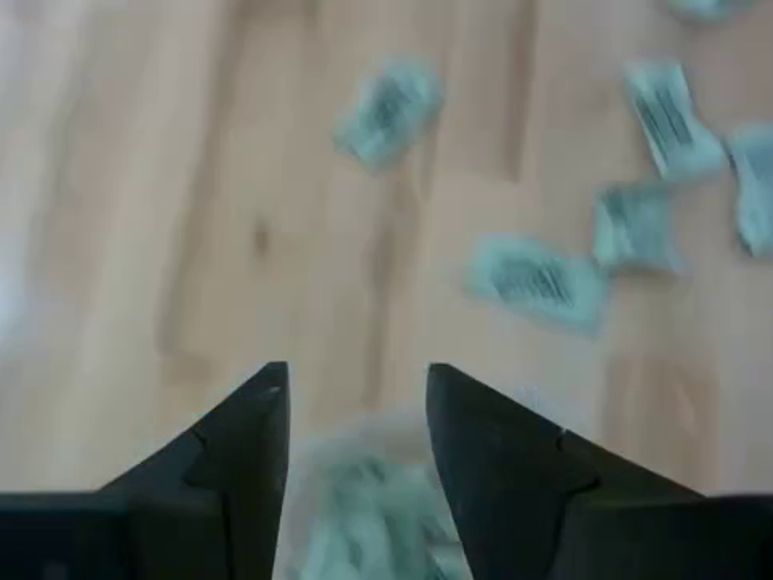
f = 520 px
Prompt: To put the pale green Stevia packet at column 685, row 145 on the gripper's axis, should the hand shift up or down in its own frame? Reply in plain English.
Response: In the gripper's frame, pointing straight at the pale green Stevia packet at column 685, row 145 requires the gripper to move up.

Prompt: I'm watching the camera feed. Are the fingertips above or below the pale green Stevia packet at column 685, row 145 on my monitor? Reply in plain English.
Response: The fingertips appear below the pale green Stevia packet at column 685, row 145 in the picture.

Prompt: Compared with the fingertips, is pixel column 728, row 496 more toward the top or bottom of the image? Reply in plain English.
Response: Pixel column 728, row 496 is closer to the bottom edge than the fingertips.

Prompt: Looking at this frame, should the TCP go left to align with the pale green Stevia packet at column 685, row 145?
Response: No

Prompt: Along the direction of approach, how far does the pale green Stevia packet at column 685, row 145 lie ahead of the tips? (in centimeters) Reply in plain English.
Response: The gripper's remaining advance to be level with the pale green Stevia packet at column 685, row 145 is 15.0 cm.

